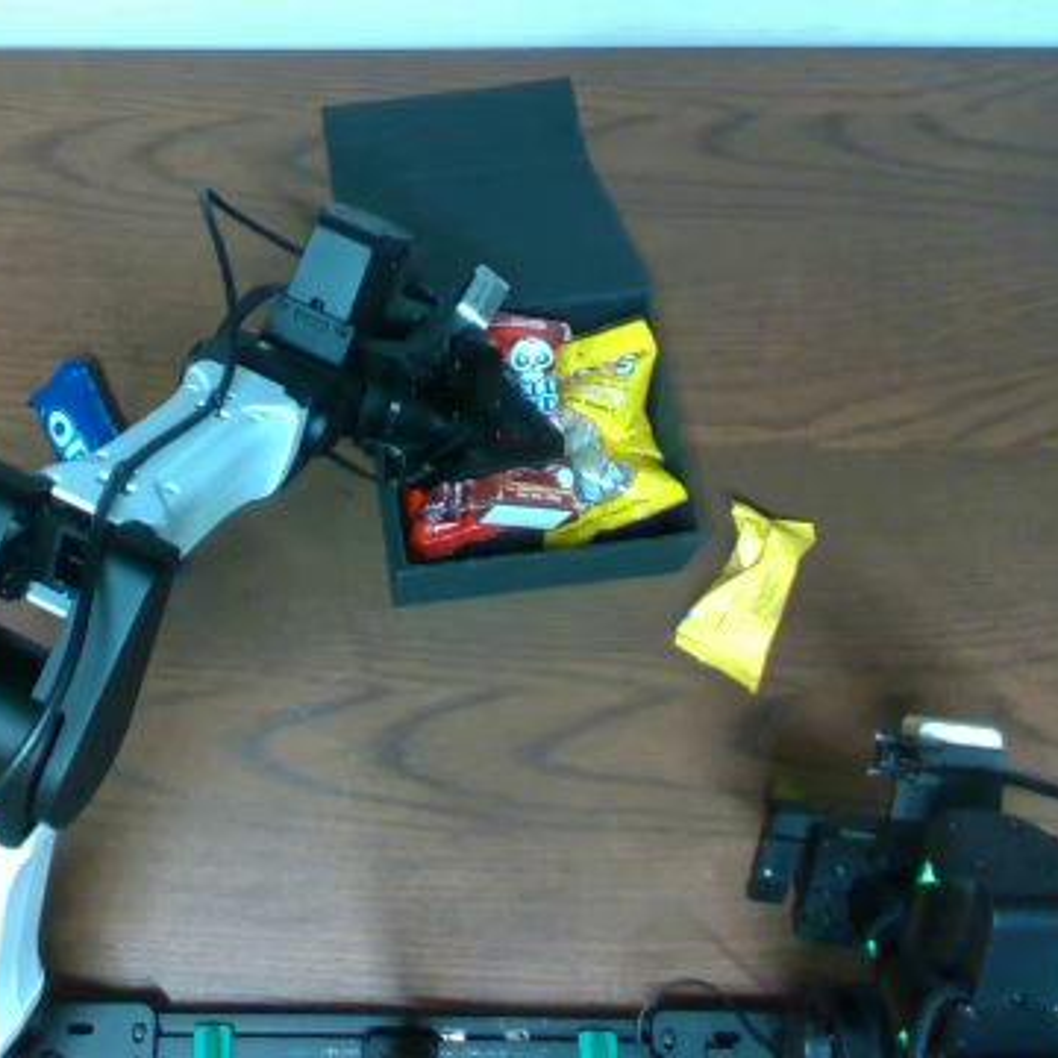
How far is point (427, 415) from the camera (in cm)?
79.3
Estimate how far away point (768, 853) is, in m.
0.72
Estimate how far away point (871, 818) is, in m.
0.70
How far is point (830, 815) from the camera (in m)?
0.70
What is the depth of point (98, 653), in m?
0.51
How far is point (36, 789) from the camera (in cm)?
51.2
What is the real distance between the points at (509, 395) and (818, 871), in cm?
32.7
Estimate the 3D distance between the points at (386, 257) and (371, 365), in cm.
6.8
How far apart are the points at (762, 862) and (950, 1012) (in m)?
0.15
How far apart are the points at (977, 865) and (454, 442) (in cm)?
35.2
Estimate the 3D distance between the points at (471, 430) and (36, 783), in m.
0.36
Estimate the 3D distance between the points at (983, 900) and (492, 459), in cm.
36.3
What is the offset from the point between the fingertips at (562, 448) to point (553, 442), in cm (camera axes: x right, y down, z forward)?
-0.7, -0.3, -1.0
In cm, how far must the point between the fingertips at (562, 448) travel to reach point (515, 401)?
5.1
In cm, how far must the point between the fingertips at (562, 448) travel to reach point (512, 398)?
5.4
